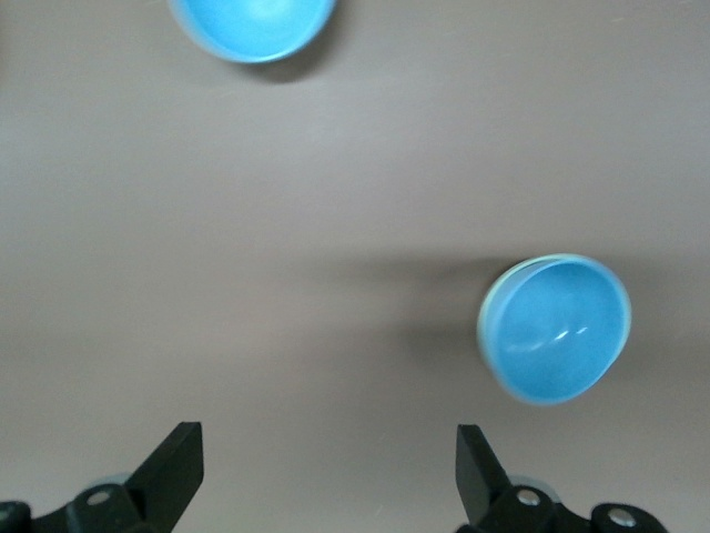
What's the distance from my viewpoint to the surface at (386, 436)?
48.9 cm
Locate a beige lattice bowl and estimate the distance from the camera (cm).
Beige lattice bowl not found
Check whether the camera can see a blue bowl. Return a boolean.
True
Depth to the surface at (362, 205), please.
43.3 cm
